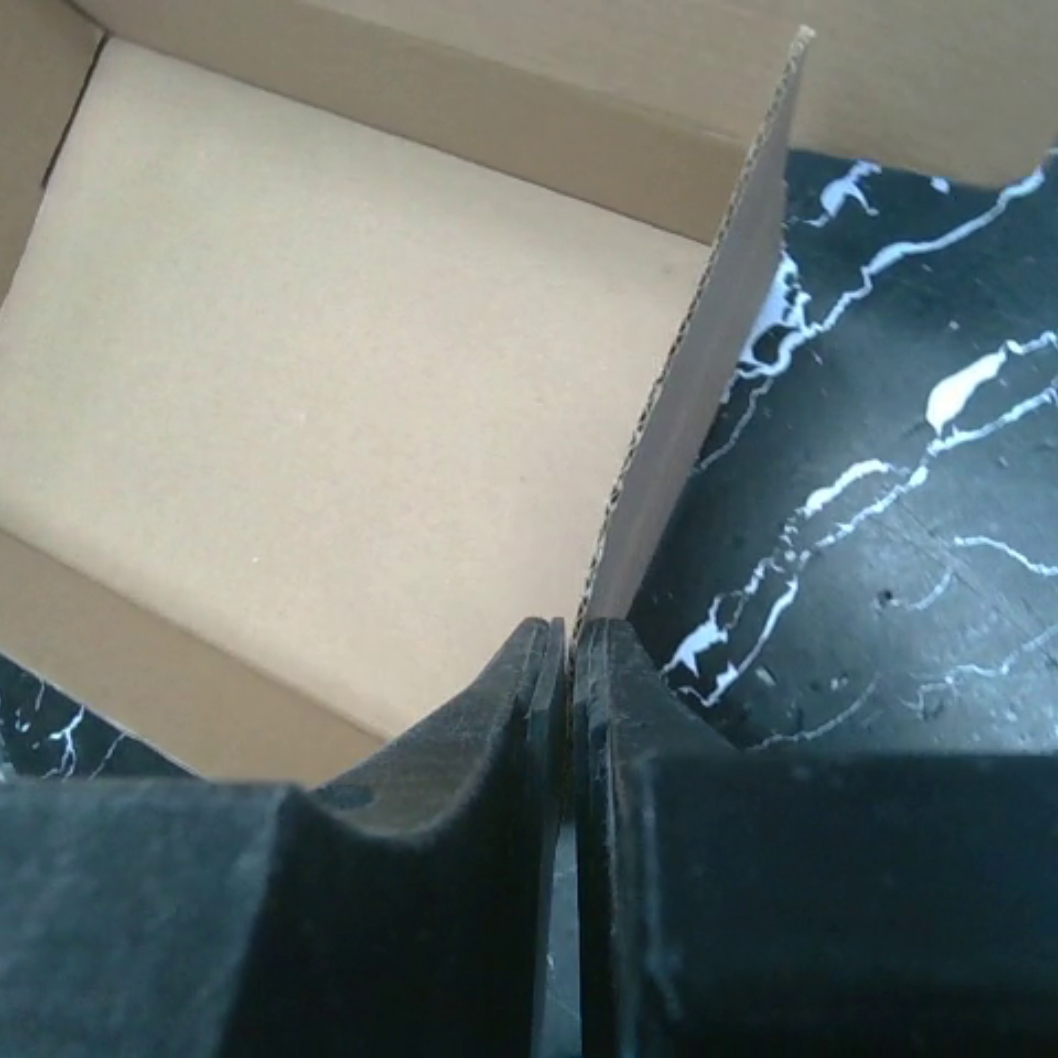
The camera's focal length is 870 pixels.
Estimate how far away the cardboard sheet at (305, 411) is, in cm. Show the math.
True size: about 17.7 cm
Endpoints: (218, 645), (405, 143)
Size in pixels = sqrt((405 - 218)^2 + (645 - 143)^2) = 536 px
Depth = focal length * true size / size in pixels = 870 * 17.7 / 536 = 28.7 cm
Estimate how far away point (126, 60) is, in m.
0.311
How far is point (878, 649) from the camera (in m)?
0.236
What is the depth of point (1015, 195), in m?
0.240
